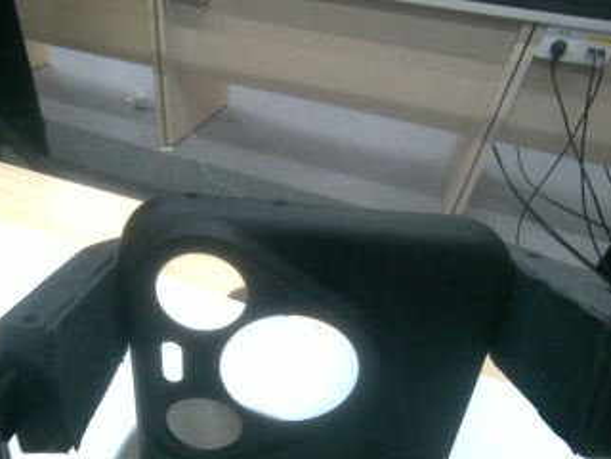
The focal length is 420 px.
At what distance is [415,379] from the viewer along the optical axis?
87 millimetres

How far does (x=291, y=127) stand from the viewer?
2049 millimetres

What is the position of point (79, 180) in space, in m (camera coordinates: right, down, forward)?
(-0.856, -0.185, 1.493)

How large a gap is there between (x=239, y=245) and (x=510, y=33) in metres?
1.402

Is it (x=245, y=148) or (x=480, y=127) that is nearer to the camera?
(x=480, y=127)

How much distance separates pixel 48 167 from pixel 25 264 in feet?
4.325

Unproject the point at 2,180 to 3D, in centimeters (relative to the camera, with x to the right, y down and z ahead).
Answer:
(-30.3, -4.9, 38.6)

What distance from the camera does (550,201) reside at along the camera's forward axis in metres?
1.721

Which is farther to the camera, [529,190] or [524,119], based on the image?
[529,190]

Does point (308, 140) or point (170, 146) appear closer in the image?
point (170, 146)

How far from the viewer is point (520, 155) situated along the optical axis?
6.237 ft

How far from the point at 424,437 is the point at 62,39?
196.4 centimetres

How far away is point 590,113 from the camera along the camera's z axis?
49.68 inches

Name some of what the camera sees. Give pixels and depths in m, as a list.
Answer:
- case [396,287]: 0.080 m

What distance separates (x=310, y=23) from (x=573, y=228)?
1266 millimetres

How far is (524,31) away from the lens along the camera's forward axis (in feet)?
3.910

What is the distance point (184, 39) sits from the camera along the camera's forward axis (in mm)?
1466

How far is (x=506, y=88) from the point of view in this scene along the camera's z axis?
130.0 cm
